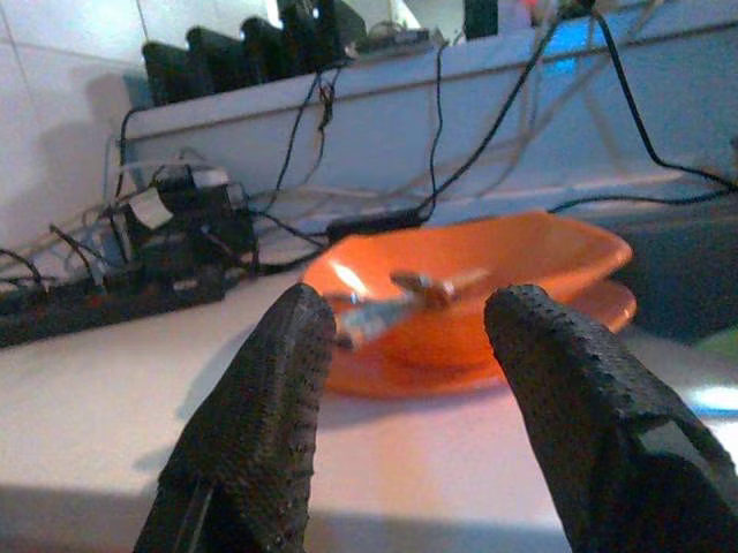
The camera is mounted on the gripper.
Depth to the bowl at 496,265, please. 34.8 cm
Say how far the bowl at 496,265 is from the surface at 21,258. 56.5 cm
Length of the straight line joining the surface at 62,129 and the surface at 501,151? 63.7 cm
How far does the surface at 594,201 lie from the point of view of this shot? 61.8 cm
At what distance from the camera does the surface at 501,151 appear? 63.7 cm
